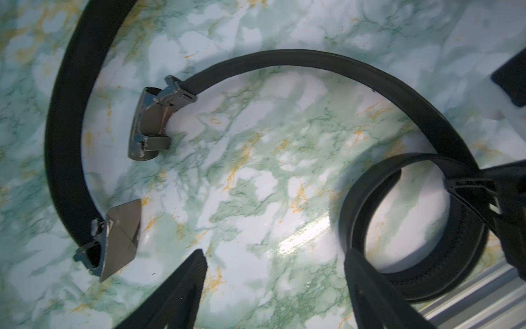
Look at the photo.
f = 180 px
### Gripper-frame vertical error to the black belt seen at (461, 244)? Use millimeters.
90 millimeters down.

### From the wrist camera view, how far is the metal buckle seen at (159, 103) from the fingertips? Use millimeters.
About 163 millimeters.

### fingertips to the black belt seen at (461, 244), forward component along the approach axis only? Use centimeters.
About 7.8 centimeters.

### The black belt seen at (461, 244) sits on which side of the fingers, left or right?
Right.

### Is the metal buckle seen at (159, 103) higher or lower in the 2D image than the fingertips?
Higher.

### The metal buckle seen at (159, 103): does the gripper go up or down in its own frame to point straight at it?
Up.

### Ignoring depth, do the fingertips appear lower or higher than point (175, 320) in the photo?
Higher.

